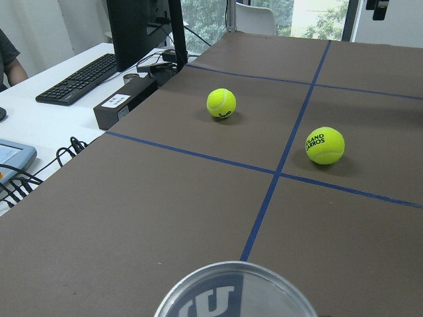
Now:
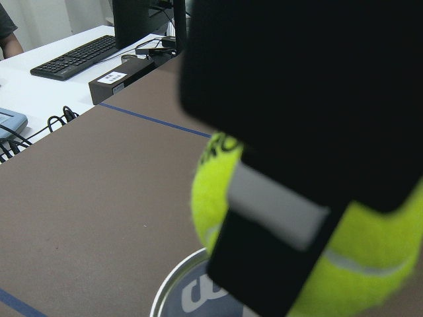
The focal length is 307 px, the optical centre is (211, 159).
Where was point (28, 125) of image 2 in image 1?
[38, 156]
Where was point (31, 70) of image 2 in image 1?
[36, 98]
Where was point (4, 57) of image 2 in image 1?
[10, 83]
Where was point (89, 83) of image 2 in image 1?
[94, 109]
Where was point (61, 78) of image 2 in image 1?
[66, 104]
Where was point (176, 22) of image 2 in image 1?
[175, 38]
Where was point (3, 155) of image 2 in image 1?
[15, 192]
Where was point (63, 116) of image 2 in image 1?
[71, 146]
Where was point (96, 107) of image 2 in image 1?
[102, 136]
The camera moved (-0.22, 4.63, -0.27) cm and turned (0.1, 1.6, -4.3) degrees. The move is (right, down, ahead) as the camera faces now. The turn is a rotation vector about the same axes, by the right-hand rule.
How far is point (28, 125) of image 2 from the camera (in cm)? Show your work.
In image 1: (38, 156)
Lens distortion: small
Without the rotation = (38, 156) rotated by (-0.1, -1.6, 4.3) degrees = (27, 143)
Disparity in y = 143 - 125 = 18 px
Pixels from centre = 143 - 159 = -16 px
Depth = (focal length * move down - pixels from centre * move ahead) / disparity = (307 * 4.63 - (-16) * (-0.27)) / 18 = (1421.41 - 4.32) / 18 = 1417.09 / 18 = 78.7 cm
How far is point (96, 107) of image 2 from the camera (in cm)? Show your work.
In image 1: (102, 136)
Lens distortion: small
Without the rotation = (102, 136) rotated by (-0.1, -1.6, 4.3) degrees = (94, 128)
Disparity in y = 128 - 107 = 21 px
Pixels from centre = 128 - 159 = -31 px
Depth = (focal length * move down - pixels from centre * move ahead) / disparity = (307 * 4.63 - (-31) * (-0.27)) / 21 = (1421.41 - 8.37) / 21 = 1413.04 / 21 = 67.3 cm
